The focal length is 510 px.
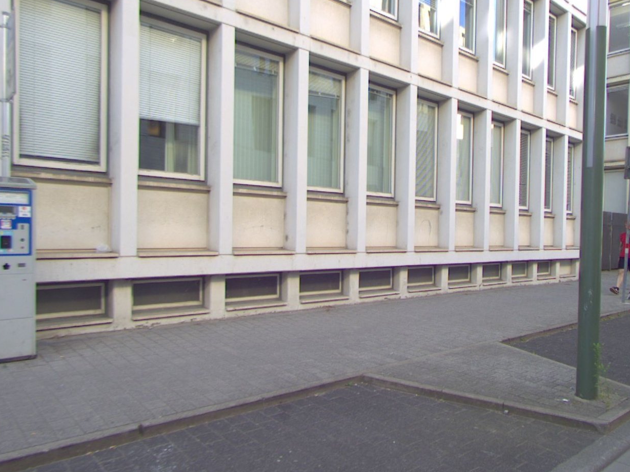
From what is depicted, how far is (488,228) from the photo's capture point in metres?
11.1

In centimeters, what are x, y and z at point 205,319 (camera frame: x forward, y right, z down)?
(685, -145, 107)

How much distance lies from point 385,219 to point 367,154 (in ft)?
4.15

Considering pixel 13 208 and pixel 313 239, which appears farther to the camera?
pixel 313 239

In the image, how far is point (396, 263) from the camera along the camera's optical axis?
933 centimetres

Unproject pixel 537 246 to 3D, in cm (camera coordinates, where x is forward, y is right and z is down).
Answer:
(1245, 554, 25)

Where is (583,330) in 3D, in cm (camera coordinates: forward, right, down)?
(766, 412, 140)

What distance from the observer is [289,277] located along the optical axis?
7.82m

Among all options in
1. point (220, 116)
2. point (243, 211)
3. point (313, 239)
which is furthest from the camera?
point (313, 239)

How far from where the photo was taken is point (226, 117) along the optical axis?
273 inches

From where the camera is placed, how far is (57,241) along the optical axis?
19.2 feet

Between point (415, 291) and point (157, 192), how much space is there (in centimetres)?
529

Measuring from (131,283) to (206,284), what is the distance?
1071 mm

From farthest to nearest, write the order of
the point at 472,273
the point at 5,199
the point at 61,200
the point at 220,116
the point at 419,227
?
the point at 472,273 → the point at 419,227 → the point at 220,116 → the point at 61,200 → the point at 5,199

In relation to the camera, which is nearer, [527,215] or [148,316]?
[148,316]

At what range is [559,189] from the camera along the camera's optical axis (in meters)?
13.7

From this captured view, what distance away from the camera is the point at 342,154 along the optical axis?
28.5 feet

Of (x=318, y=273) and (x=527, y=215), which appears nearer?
(x=318, y=273)

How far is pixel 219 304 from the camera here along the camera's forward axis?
7.08 meters

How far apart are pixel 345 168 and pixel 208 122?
2.58 meters

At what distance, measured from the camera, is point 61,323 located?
5.76 metres

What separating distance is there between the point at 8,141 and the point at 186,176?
2069mm

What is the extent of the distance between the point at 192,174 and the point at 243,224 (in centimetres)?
99
